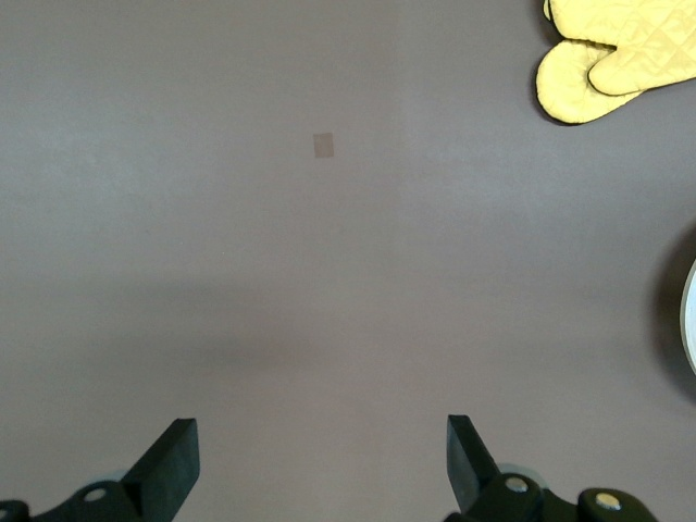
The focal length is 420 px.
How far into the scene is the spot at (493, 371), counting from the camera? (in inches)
21.9 inches

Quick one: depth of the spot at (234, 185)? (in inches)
20.9 inches

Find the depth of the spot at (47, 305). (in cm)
55.0 centimeters

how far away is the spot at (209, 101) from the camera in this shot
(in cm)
51.9 centimeters

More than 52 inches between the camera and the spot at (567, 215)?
Nope

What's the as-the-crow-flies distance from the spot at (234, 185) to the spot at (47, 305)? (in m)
0.296 meters

